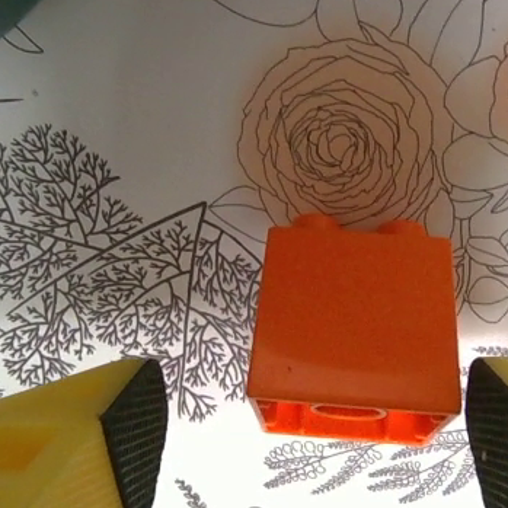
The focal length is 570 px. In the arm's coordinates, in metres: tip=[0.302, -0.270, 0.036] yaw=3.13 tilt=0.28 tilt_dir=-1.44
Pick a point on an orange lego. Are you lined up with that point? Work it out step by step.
Orange lego: at (355, 339)
Spot straight below the gripper: (315, 384)
Gap right in the picture ~ 0.007 m
Gap up in the picture ~ 0.012 m
Picture right, in the arm's axes = (cos(yaw), sin(yaw)) = (cos(3.13), sin(3.13)) = (-1.000, 0.012)
Picture up, in the arm's axes = (-sin(yaw), cos(yaw)) = (-0.012, -1.000)
Move = gap right * picture right + gap up * picture up = 0.007 * (-1.000, 0.012) + 0.012 * (-0.012, -1.000) = (-0.007, -0.012) m
Goal = tip + move = (0.302, -0.270) + (-0.007, -0.012) = (0.295, -0.282) m
Length of the move = sqrt((-0.007)**2 + (-0.012)**2) = 0.014 m
Lined up (within 0.02 m)? 0.014 < 0.02, so yes
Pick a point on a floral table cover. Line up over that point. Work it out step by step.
Floral table cover: at (505, 53)
Spot straight below the gripper: (315, 384)
Gap right in the picture ~ 0.034 m
Gap up in the picture ~ 0.053 m
Picture right, in the arm's axes = (cos(yaw), sin(yaw)) = (cos(3.13), sin(3.13)) = (-1.000, 0.012)
Picture up, in the arm's axes = (-sin(yaw), cos(yaw)) = (-0.012, -1.000)
Move = gap right * picture right + gap up * picture up = 0.034 * (-1.000, 0.012) + 0.053 * (-0.012, -1.000) = (-0.035, -0.053) m
Goal = tip + move = (0.302, -0.270) + (-0.035, -0.053) = (0.267, -0.323) m
Length of the move = sqrt((-0.035)**2 + (-0.053)**2) = 0.064 m
Lined up already (within 0.02 m)? 0.064 >= 0.02, so no
